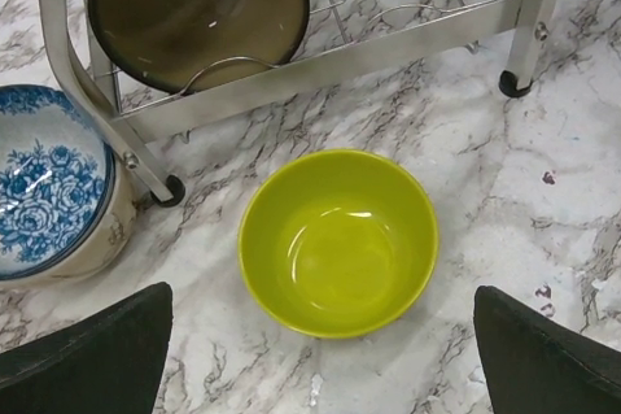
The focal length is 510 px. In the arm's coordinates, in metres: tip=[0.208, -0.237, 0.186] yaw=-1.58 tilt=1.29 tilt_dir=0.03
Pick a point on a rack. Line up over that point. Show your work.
Rack: pixel (520, 5)
Where the gripper would land: (364, 379)
Offset right in the picture ≈ 0.105 m
Offset up in the picture ≈ 0.213 m
Picture right, in the arm's axes = (cos(yaw), sin(yaw)) = (cos(-1.58), sin(-1.58)) = (-0.009, -1.000)
Picture up, in the arm's axes = (-sin(yaw), cos(yaw)) = (1.000, -0.009)
Move = offset right × picture right + offset up × picture up = 0.105 × (-0.009, -1.000) + 0.213 × (1.000, -0.009) = (0.212, -0.107) m
Goal = tip + move = (0.208, -0.237) + (0.212, -0.107) = (0.420, -0.344) m
Length of the move = √(0.212² + (-0.107)²) = 0.237 m
Lined up to begin with (within 0.02 m)? 0.237 ≥ 0.02, so no
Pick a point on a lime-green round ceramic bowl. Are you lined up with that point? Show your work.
Lime-green round ceramic bowl: pixel (339, 232)
Where the gripper would land: (364, 379)
Offset right in the picture ≈ -0.015 m
Offset up in the picture ≈ 0.091 m
Picture right, in the arm's axes = (cos(yaw), sin(yaw)) = (cos(-1.58), sin(-1.58)) = (-0.009, -1.000)
Picture up, in the arm's axes = (-sin(yaw), cos(yaw)) = (1.000, -0.009)
Move = offset right × picture right + offset up × picture up = -0.015 × (-0.009, -1.000) + 0.091 × (1.000, -0.009) = (0.091, 0.014) m
Goal = tip + move = (0.208, -0.237) + (0.091, 0.014) = (0.299, -0.223) m
Length of the move = √(0.091² + 0.014²) = 0.092 m
Lined up (within 0.02 m)? 0.092 ≥ 0.02, so no
